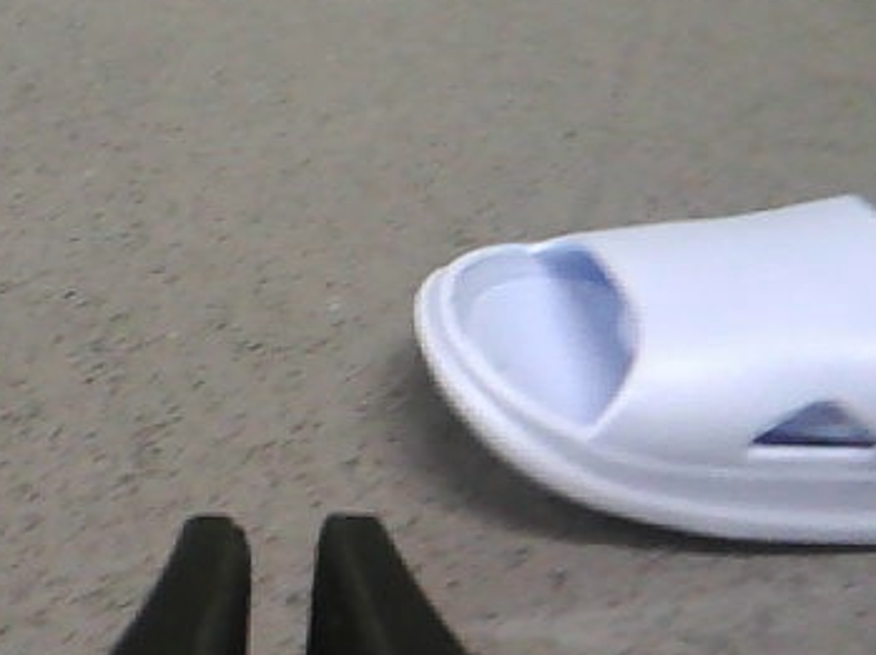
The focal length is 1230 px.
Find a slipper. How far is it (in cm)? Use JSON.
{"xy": [814, 372], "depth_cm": 28.1}
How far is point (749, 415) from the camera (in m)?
0.280
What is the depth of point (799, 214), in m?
0.333
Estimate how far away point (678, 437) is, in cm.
28.0
